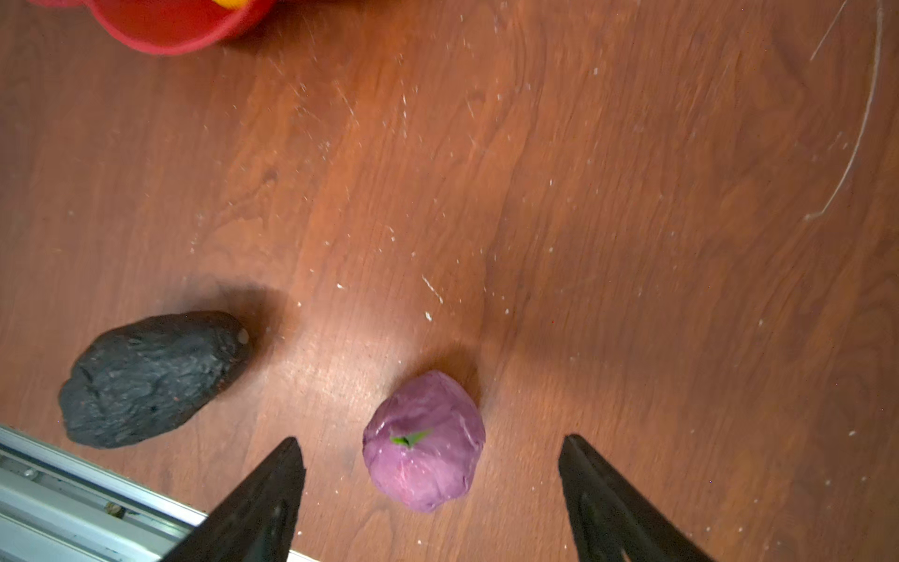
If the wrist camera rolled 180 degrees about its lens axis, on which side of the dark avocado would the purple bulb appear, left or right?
left

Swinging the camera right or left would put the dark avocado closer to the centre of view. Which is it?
left

